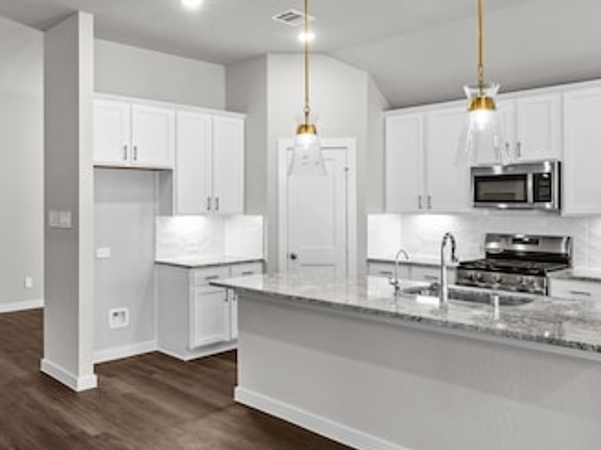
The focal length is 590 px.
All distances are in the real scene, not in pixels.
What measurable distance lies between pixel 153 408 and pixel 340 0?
322cm

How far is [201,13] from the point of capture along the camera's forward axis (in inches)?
174

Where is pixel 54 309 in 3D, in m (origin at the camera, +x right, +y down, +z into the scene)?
(-2.05, 0.70, 4.78)

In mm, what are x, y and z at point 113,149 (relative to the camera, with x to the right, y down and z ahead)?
(-1600, -644, 4846)

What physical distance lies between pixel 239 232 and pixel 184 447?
110 inches

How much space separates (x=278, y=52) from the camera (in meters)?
5.63

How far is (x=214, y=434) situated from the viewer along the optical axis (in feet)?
12.2

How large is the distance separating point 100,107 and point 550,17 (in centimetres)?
361

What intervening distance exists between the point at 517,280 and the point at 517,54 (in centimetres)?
188

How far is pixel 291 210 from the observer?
5718 millimetres

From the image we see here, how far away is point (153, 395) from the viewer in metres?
4.41

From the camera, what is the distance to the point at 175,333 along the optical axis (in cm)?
544

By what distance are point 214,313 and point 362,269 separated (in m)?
1.56

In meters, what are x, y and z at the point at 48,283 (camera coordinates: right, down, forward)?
(-2.13, 0.49, 4.84)

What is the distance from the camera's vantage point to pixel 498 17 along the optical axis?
15.2ft

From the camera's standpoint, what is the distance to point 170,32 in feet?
16.0

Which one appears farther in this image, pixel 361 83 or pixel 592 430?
pixel 361 83

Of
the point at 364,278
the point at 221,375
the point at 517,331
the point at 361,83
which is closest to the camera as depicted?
the point at 517,331

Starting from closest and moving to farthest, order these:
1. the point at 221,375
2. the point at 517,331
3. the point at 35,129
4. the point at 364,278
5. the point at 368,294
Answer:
the point at 517,331
the point at 368,294
the point at 364,278
the point at 221,375
the point at 35,129

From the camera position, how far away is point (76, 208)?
4.39 meters

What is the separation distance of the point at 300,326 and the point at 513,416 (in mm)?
1381

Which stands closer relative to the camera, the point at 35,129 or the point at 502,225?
the point at 502,225

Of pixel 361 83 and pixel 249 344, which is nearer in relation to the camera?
pixel 249 344
